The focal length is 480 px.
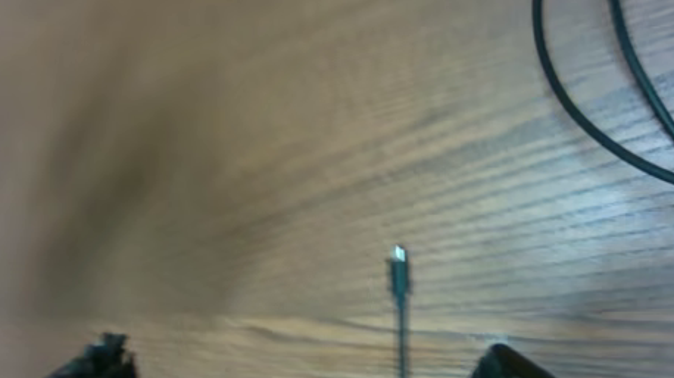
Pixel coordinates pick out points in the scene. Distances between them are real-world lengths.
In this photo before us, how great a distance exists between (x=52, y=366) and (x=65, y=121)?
0.250 metres

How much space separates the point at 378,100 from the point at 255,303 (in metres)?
0.165

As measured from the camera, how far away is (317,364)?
30.5cm

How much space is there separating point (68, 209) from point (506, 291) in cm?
42.0

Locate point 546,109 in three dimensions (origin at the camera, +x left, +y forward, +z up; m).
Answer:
(-0.112, 0.260, 0.042)

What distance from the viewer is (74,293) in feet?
1.453

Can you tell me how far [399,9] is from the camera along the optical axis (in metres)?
0.314

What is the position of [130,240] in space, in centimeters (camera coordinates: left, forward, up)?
(18.3, 41.3, -4.6)

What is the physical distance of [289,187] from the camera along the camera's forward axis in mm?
336

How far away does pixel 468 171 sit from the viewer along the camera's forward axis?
27.6 centimetres

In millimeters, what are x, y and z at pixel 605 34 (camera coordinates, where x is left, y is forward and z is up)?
(-138, 252, 80)

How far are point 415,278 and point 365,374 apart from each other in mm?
66

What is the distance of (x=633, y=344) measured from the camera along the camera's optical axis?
0.743 ft

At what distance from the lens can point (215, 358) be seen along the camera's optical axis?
34.7 centimetres

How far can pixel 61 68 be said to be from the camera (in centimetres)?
51.3

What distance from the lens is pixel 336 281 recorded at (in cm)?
30.7

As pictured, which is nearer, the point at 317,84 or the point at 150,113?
the point at 317,84

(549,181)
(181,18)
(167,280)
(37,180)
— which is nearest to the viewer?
(549,181)

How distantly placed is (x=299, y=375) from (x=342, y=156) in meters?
0.147

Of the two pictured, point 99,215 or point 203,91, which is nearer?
point 203,91

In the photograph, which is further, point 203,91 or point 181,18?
point 181,18

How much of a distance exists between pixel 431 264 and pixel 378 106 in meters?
0.105

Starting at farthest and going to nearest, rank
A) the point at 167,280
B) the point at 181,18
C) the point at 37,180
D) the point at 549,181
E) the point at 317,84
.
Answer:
the point at 37,180
the point at 181,18
the point at 167,280
the point at 317,84
the point at 549,181
